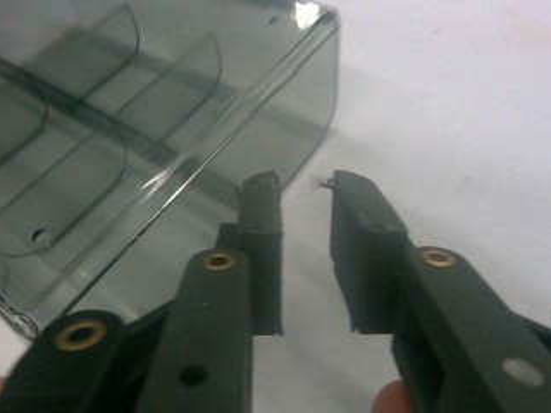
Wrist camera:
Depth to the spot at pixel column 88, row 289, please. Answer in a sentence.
Looking through the camera, the spot at pixel column 88, row 289 is about 5.0 inches away.

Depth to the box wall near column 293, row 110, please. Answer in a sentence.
Looking through the camera, the box wall near column 293, row 110 is about 4.8 inches away.

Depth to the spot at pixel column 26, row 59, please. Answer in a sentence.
Looking through the camera, the spot at pixel column 26, row 59 is about 8.4 inches away.

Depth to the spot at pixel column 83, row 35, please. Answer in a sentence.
Looking through the camera, the spot at pixel column 83, row 35 is about 8.6 inches away.

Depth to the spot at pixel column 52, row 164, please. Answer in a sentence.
Looking through the camera, the spot at pixel column 52, row 164 is about 6.5 inches away.

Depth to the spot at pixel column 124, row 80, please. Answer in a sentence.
Looking through the camera, the spot at pixel column 124, row 80 is about 7.6 inches away.

